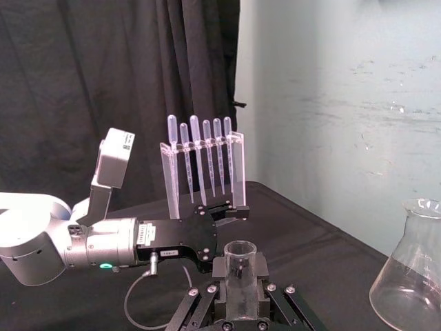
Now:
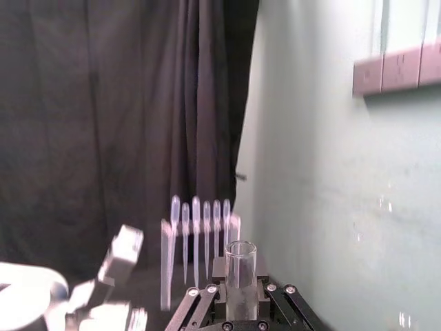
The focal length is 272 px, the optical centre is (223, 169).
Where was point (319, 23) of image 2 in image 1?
out of view
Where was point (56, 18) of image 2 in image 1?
out of view
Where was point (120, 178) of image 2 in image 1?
hidden
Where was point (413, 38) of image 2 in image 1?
out of view
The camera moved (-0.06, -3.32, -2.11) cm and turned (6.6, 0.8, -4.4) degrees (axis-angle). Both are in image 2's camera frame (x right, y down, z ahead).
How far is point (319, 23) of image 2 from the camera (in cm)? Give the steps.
In image 1: out of view, so can't triangulate
Estimated depth ~ 87.5 cm
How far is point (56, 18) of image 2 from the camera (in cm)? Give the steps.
In image 1: out of view, so can't triangulate
Estimated depth ~ 97.0 cm
